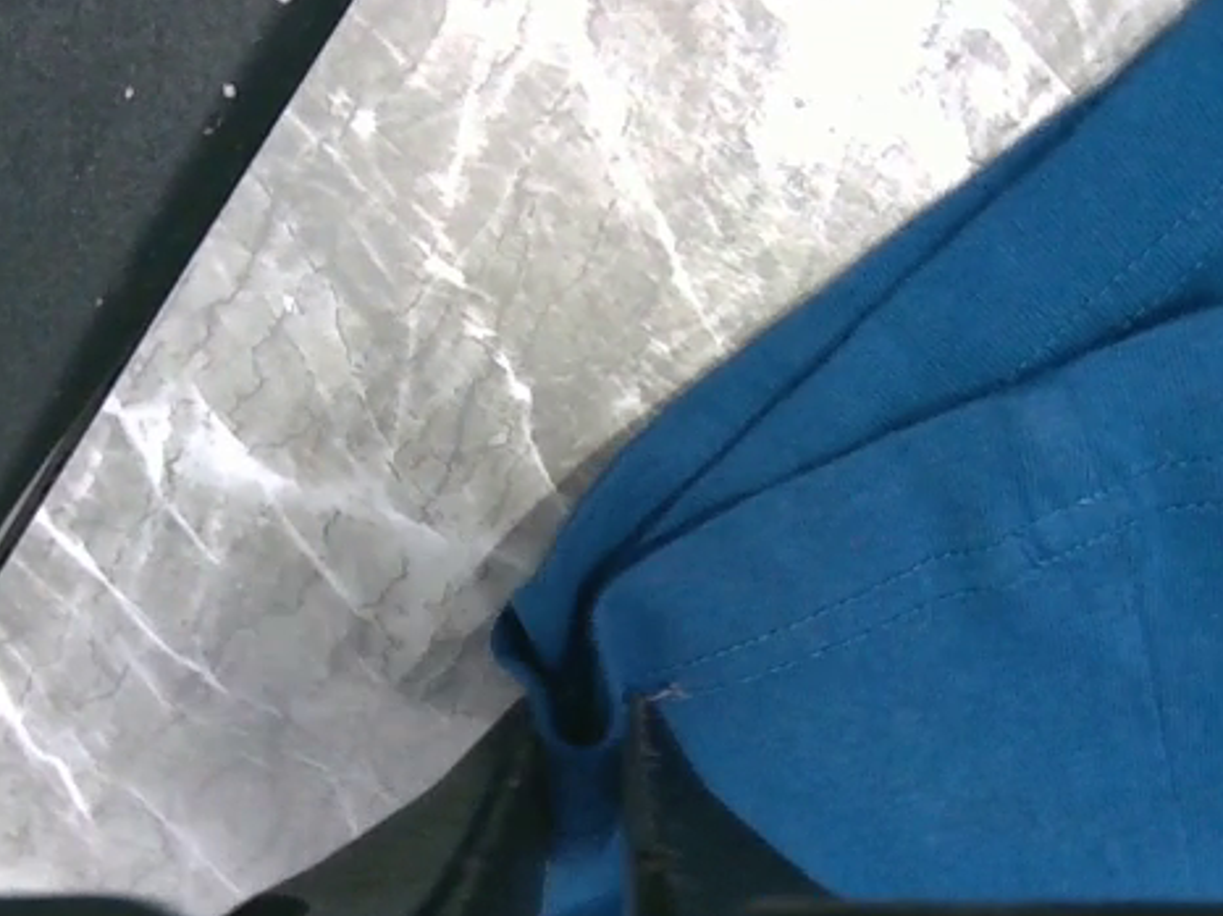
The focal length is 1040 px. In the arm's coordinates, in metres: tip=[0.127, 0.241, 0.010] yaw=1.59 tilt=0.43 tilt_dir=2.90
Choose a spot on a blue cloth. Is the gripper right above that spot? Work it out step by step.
Blue cloth: at (1014, 583)
Where the gripper would land: (582, 721)
Gap right in the picture ≈ 0.059 m
Gap up in the picture ≈ 0.022 m
Picture right, in the arm's axes = (cos(yaw), sin(yaw)) = (cos(1.59), sin(1.59)) = (-0.019, 1.000)
Picture up, in the arm's axes = (-sin(yaw), cos(yaw)) = (-1.000, -0.019)
Move = gap right × picture right + gap up × picture up = 0.059 × (-0.019, 1.000) + 0.022 × (-1.000, -0.019) = (-0.023, 0.059) m
Goal = tip + move = (0.127, 0.241) + (-0.023, 0.059) = (0.104, 0.300) m
Distance to move = √((-0.023)² + 0.059²) = 0.063 m
Lined up (within 0.02 m)? 0.063 ≥ 0.02, so no
